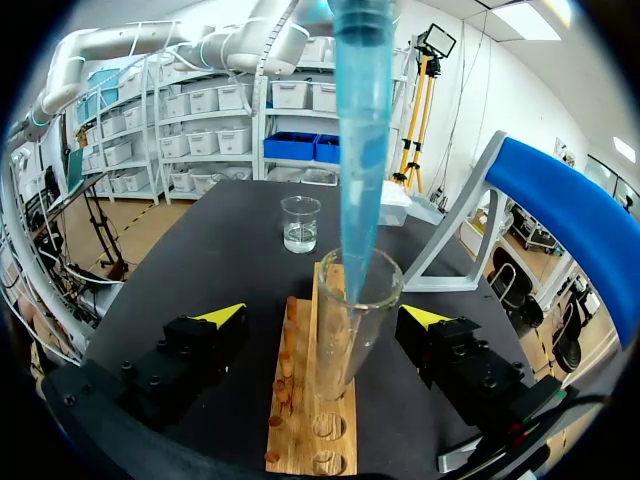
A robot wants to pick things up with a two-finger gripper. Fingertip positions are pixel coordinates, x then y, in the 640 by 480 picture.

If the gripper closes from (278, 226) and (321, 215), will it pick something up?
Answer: Yes

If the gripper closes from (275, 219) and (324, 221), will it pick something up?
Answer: Yes

